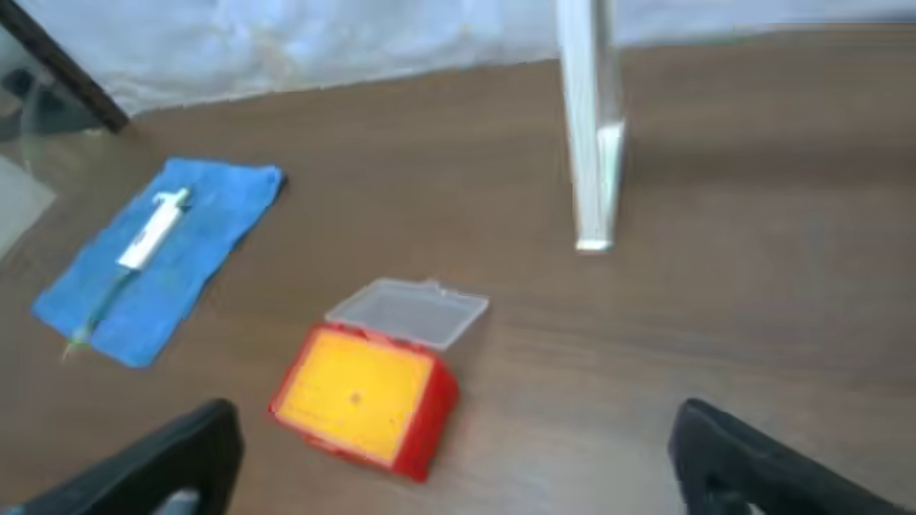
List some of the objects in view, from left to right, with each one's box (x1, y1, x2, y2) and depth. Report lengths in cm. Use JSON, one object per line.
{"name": "blue cloth", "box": [33, 159, 282, 368], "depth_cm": 65.6}
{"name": "red and yellow box", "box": [269, 323, 459, 482], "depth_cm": 34.3}
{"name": "white metal post", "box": [557, 0, 624, 252], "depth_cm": 31.4}

